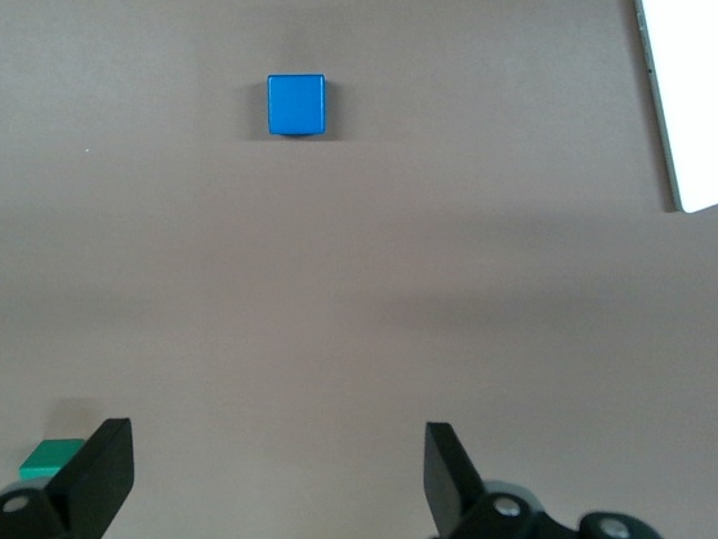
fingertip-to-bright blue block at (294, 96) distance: 328 mm
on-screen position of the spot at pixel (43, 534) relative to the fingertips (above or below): below
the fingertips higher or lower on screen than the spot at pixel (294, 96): lower
